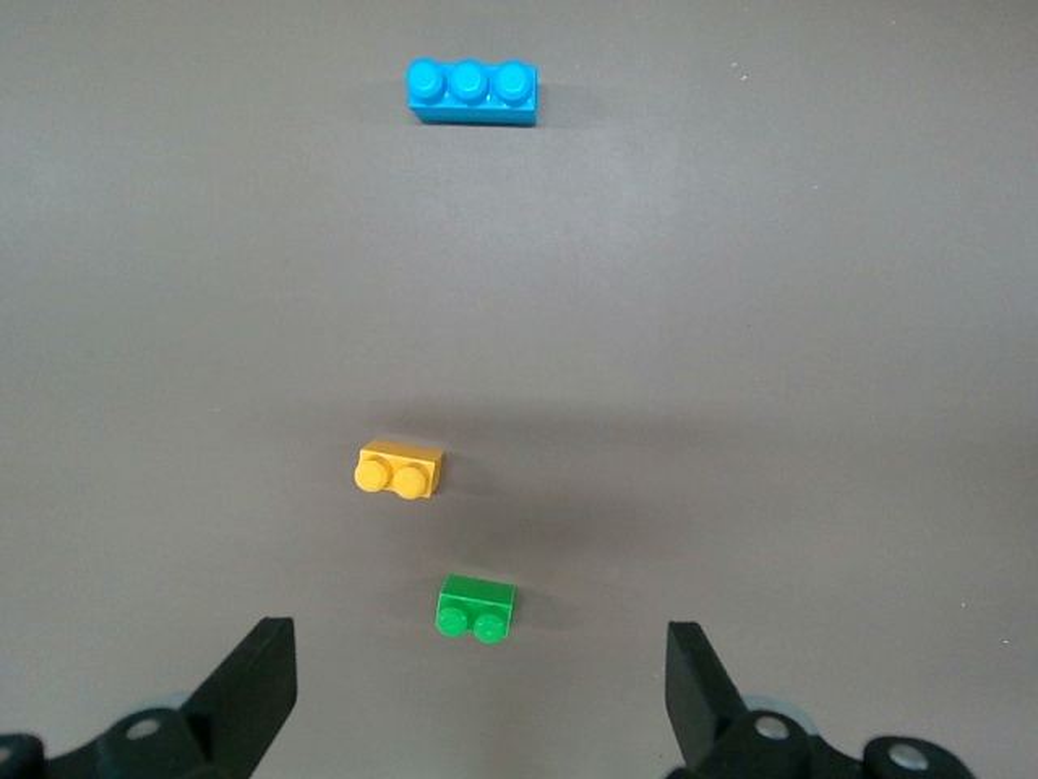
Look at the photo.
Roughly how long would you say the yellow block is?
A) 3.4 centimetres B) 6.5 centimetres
B
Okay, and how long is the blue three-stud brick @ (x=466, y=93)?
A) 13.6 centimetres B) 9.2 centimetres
B
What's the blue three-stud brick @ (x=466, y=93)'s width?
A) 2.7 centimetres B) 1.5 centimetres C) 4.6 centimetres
C
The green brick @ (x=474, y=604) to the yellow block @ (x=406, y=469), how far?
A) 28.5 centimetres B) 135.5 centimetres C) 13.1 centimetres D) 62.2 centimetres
C
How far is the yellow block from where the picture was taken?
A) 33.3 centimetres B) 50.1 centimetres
B
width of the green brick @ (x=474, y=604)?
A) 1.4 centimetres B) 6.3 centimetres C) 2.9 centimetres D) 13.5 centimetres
B
